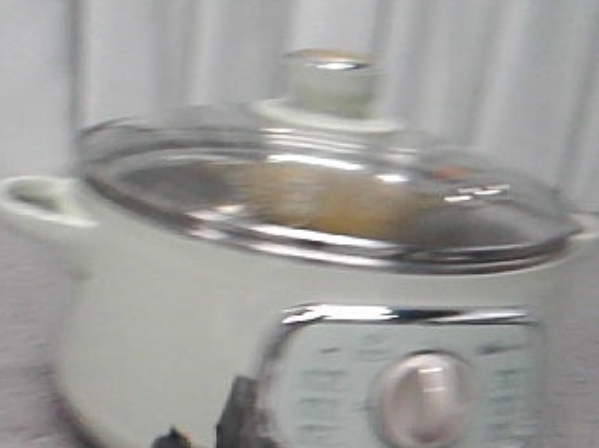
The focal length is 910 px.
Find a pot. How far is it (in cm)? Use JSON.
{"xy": [310, 249], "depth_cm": 33.7}
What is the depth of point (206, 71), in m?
0.82
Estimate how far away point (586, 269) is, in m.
0.80
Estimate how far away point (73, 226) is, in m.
0.39
